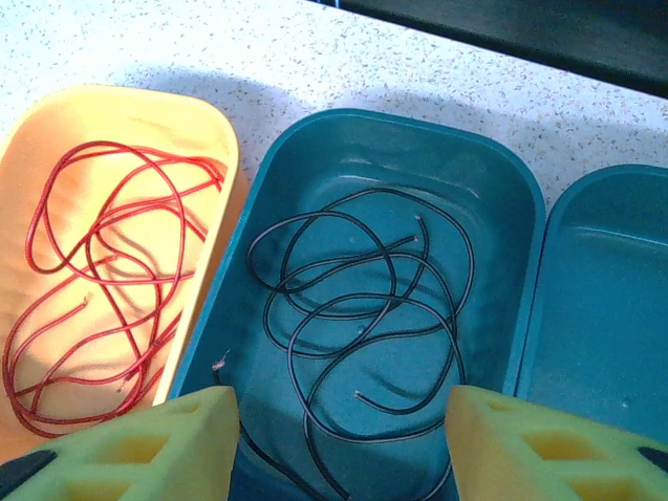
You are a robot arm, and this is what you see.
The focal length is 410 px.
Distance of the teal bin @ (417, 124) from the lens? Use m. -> approximately 0.246 metres
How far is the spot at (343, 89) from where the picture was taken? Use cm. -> approximately 33.7 centimetres
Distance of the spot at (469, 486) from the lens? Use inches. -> approximately 3.1 inches
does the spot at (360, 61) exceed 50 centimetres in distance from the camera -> no
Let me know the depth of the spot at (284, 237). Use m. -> approximately 0.290 metres
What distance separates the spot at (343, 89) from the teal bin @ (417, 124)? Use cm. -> approximately 11.4 centimetres
